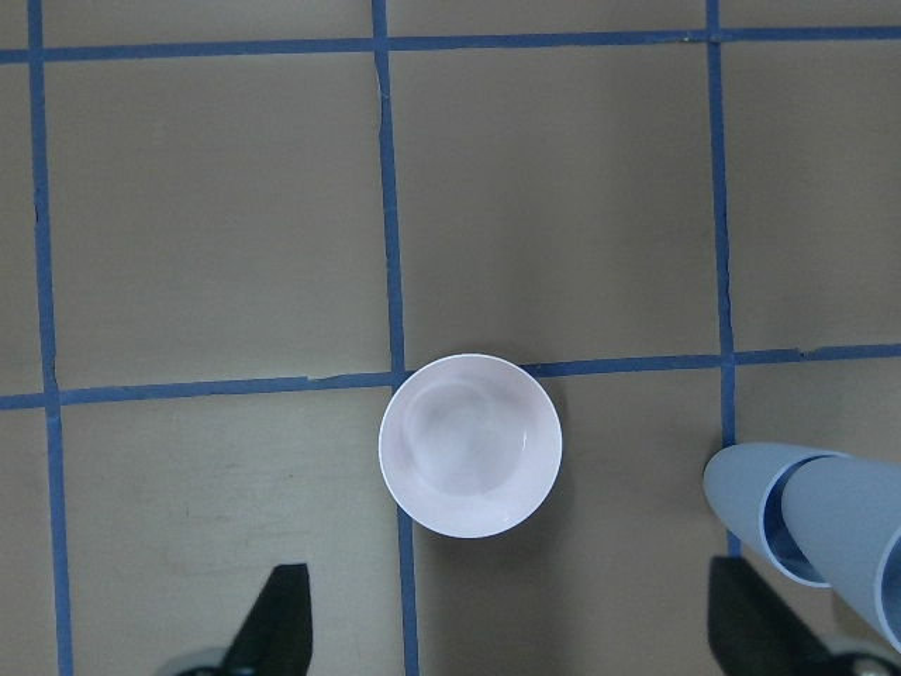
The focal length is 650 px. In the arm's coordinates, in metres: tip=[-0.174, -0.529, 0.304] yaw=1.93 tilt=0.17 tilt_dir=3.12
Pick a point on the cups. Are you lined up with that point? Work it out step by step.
Cups: pixel (803, 514)
Spot straight below the gripper: (448, 441)
Offset right in the picture ≈ 0.189 m
Offset up in the picture ≈ -0.031 m
Picture right, in the arm's axes = (cos(yaw), sin(yaw)) = (cos(1.93), sin(1.93)) = (-0.352, 0.936)
Picture up, in the arm's axes = (-sin(yaw), cos(yaw)) = (-0.936, -0.352)
Move = offset right × picture right + offset up × picture up = 0.189 × (-0.352, 0.936) + (-0.031) × (-0.936, -0.352) = (-0.038, 0.188) m
Goal = tip + move = (-0.174, -0.529) + (-0.038, 0.188) = (-0.212, -0.341) m
Length of the move = √((-0.038)² + 0.188²) = 0.192 m
Lined up (within 0.02 m)? 0.192 ≥ 0.02, so no
